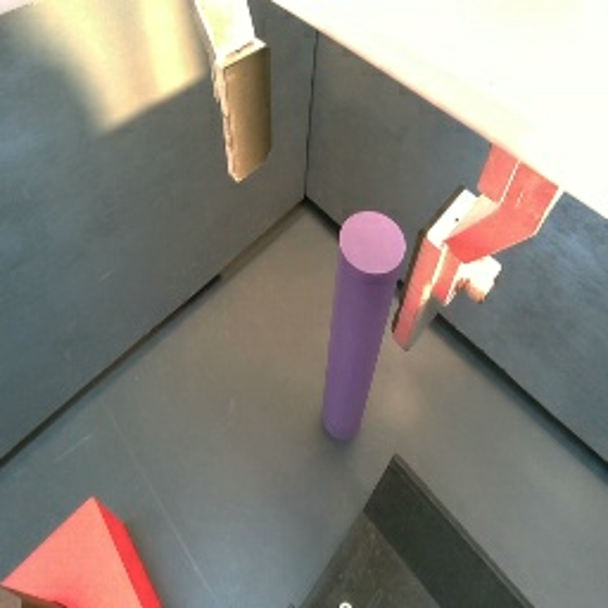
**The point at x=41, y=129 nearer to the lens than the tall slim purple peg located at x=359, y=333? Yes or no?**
no

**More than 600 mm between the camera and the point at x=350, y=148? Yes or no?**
no

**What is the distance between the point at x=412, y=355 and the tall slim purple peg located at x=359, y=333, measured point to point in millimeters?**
roughly 144 mm

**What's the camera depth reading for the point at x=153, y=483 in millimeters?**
roughly 276 mm

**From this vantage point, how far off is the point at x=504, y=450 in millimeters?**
roughly 288 mm

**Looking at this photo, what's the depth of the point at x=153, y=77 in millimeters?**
roughly 319 mm

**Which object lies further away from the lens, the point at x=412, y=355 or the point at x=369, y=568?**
the point at x=412, y=355

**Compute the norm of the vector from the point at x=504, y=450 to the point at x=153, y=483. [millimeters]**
roughly 270 mm

